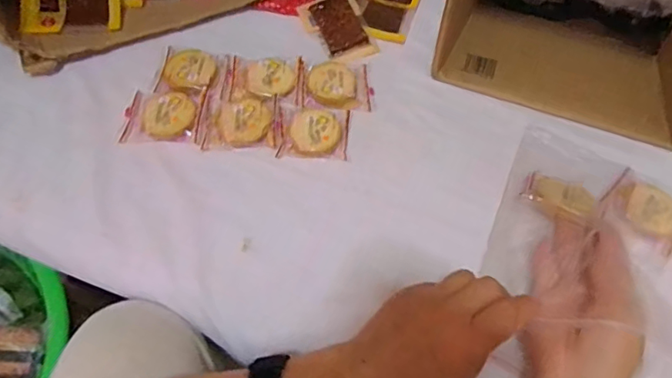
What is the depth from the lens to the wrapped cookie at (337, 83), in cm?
54.7
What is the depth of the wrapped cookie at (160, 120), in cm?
50.7
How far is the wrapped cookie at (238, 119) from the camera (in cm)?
50.9
